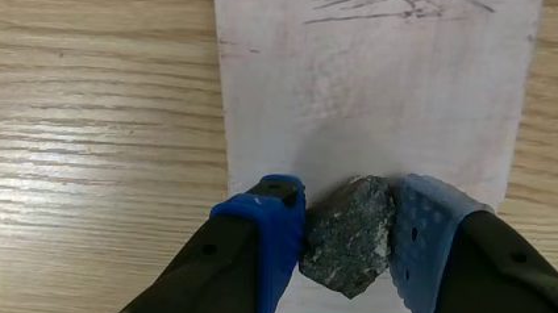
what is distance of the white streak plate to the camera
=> 10.3 cm
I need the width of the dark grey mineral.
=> 2.0 cm
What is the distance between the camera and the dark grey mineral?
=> 12.7 cm
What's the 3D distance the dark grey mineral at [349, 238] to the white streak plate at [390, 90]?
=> 4.0 cm
